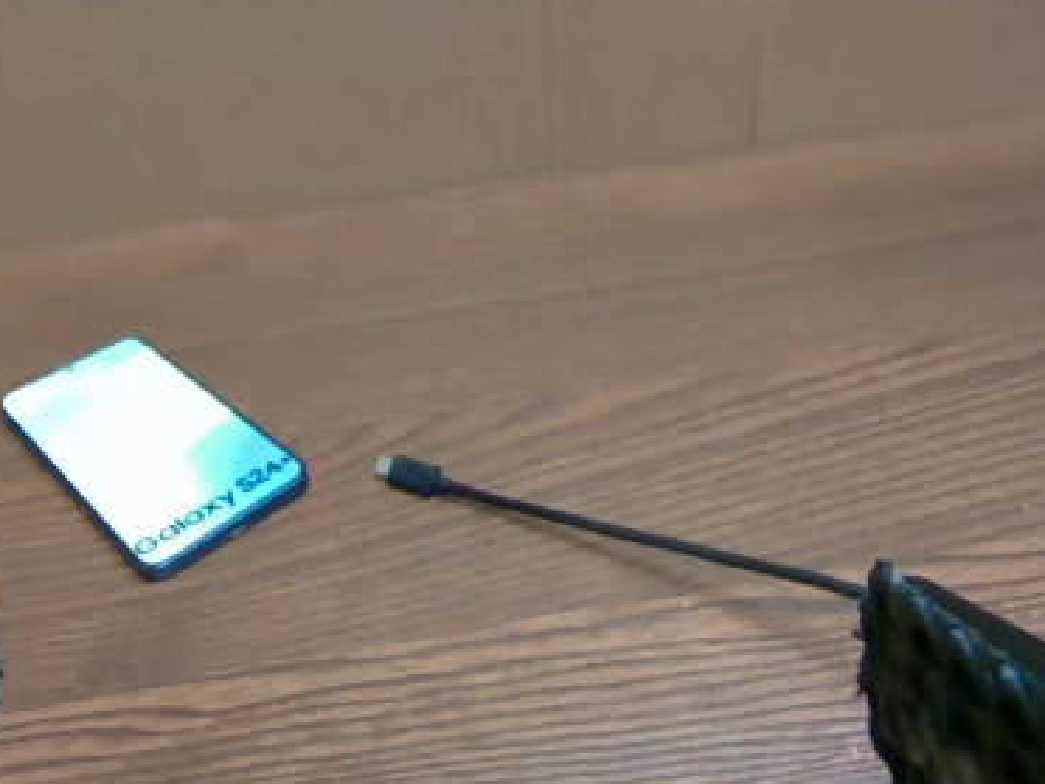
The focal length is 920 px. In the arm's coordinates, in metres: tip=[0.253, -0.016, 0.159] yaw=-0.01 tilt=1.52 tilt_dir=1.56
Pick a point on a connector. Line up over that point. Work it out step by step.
Connector: pixel (408, 473)
Spot straight below the gripper: below the picture
Offset right in the picture ≈ -0.017 m
Offset up in the picture ≈ 0.219 m
Picture right, in the arm's axes = (cos(yaw), sin(yaw)) = (cos(-0.01), sin(-0.01)) = (1.000, -0.010)
Picture up, in the arm's axes = (-sin(yaw), cos(yaw)) = (0.010, 1.000)
Move = offset right * picture right + offset up * picture up = -0.017 * (1.000, -0.010) + 0.219 * (0.010, 1.000) = (-0.015, 0.219) m
New position = tip + move = (0.253, -0.016) + (-0.015, 0.219) = (0.238, 0.203) m
Length of the move = sqrt((-0.015)^2 + 0.219^2) = 0.220 m
Lined up to begin with (within 0.02 m)? 0.220 >= 0.02, so no
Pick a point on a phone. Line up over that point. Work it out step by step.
Phone: pixel (178, 473)
Spot straight below the gripper: below the picture
Offset right in the picture ≈ -0.112 m
Offset up in the picture ≈ 0.224 m
Picture right, in the arm's axes = (cos(yaw), sin(yaw)) = (cos(-0.01), sin(-0.01)) = (1.000, -0.010)
Picture up, in the arm's axes = (-sin(yaw), cos(yaw)) = (0.010, 1.000)
Move = offset right * picture right + offset up * picture up = -0.112 * (1.000, -0.010) + 0.224 * (0.010, 1.000) = (-0.110, 0.225) m
New position = tip + move = (0.253, -0.016) + (-0.110, 0.225) = (0.143, 0.209) m
Length of the move = sqrt((-0.110)^2 + 0.225^2) = 0.250 m
Lined up to begin with (within 0.02 m)? 0.250 >= 0.02, so no
